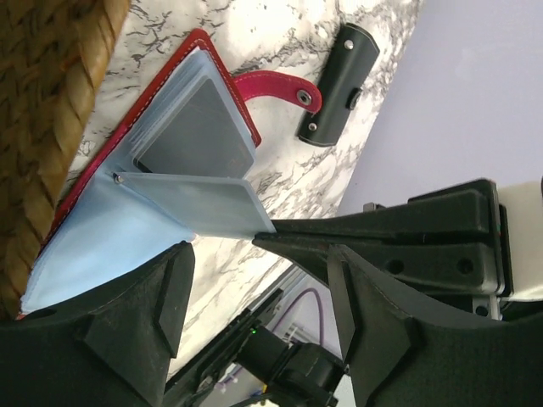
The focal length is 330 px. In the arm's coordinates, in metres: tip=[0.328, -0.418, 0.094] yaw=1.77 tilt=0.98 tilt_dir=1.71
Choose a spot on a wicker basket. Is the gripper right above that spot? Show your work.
Wicker basket: at (57, 41)
Where the gripper would land: (180, 202)
Gap right in the picture ≈ -0.027 m
Gap up in the picture ≈ 0.098 m
Picture right, in the arm's axes = (cos(yaw), sin(yaw)) = (cos(1.77), sin(1.77)) = (-0.198, 0.980)
Picture up, in the arm's axes = (-sin(yaw), cos(yaw)) = (-0.980, -0.198)
Move = gap right × picture right + gap up × picture up = -0.027 × (-0.198, 0.980) + 0.098 × (-0.980, -0.198) = (-0.091, -0.046) m
New position = tip + move = (0.328, -0.418) + (-0.091, -0.046) = (0.237, -0.464) m
Length of the move = √((-0.091)² + (-0.046)²) = 0.102 m
Lined up (within 0.02 m)? 0.102 ≥ 0.02, so no
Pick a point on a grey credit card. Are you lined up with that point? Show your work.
Grey credit card: at (202, 143)
Where the gripper would land: (180, 202)
Gap right in the picture ≈ 0.041 m
Gap up in the picture ≈ -0.001 m
Picture right, in the arm's axes = (cos(yaw), sin(yaw)) = (cos(1.77), sin(1.77)) = (-0.198, 0.980)
Picture up, in the arm's axes = (-sin(yaw), cos(yaw)) = (-0.980, -0.198)
Move = gap right × picture right + gap up × picture up = 0.041 × (-0.198, 0.980) + (-0.001) × (-0.980, -0.198) = (-0.007, 0.040) m
New position = tip + move = (0.328, -0.418) + (-0.007, 0.040) = (0.321, -0.378) m
Length of the move = √((-0.007)² + 0.040²) = 0.041 m
Lined up (within 0.02 m)? 0.041 ≥ 0.02, so no
